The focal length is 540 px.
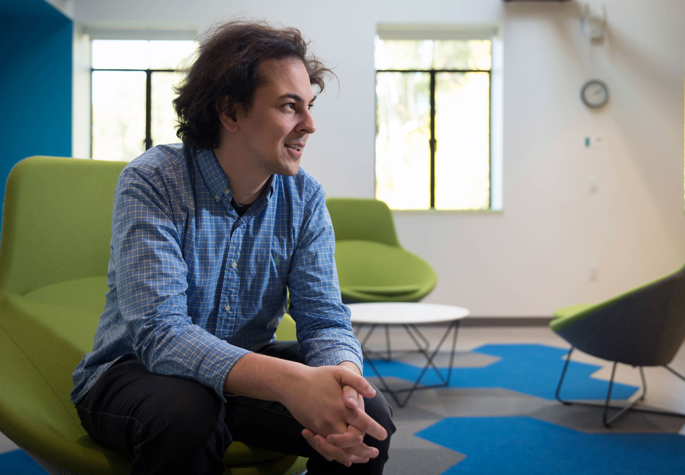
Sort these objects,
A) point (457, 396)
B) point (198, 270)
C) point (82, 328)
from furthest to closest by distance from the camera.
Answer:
1. point (457, 396)
2. point (82, 328)
3. point (198, 270)

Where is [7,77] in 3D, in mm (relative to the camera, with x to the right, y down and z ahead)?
(-2858, -1364, 4570)

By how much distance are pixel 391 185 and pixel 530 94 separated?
4.74ft

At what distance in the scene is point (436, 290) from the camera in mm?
4719

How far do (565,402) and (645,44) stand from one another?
12.1 feet

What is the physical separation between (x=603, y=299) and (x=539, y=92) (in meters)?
1.90

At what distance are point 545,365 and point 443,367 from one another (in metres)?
0.62

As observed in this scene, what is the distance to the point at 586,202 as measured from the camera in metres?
4.73

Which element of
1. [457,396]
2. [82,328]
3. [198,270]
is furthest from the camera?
[457,396]

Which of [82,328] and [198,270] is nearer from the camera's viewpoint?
[198,270]

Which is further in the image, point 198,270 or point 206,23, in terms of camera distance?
point 206,23

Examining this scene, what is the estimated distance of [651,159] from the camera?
186 inches

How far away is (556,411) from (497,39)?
355 centimetres

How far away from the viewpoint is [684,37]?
469 centimetres

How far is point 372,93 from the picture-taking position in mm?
4656

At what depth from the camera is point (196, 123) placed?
1.17 meters

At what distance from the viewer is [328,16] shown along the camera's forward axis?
4617 mm

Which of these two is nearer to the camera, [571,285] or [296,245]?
[296,245]

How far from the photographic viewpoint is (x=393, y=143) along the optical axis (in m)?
5.00

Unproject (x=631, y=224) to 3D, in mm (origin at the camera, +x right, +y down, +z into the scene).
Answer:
(2551, -110, 4723)

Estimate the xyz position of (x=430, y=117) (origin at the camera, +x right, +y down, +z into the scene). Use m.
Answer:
(0.83, -1.13, 5.05)

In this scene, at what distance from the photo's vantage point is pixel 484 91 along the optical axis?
502cm

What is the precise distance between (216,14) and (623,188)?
390 centimetres
